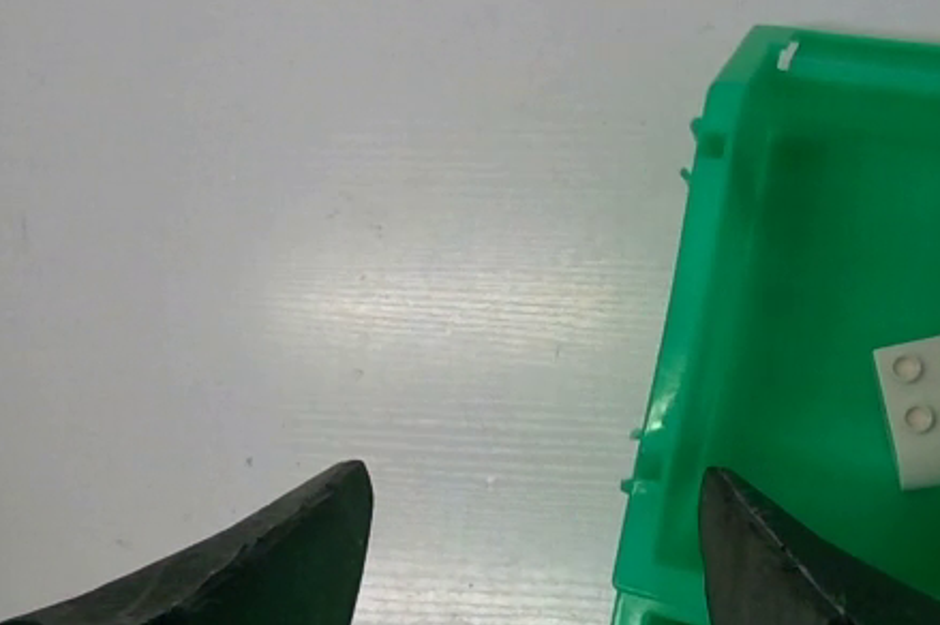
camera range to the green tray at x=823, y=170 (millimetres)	290
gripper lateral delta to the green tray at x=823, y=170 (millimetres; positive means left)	-95
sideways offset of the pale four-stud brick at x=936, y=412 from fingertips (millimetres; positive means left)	-120
